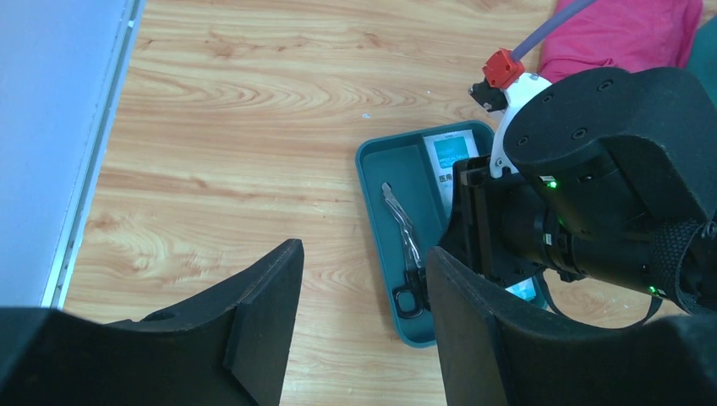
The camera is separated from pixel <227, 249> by 38.1 centimeters.
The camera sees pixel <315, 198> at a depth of 40.0 centimeters.
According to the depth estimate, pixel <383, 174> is 40.9 centimeters from the camera.
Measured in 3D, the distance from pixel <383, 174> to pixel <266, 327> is 32.2 centimeters.
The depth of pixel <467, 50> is 45.5 centimeters.
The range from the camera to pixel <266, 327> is 9.8 centimeters.
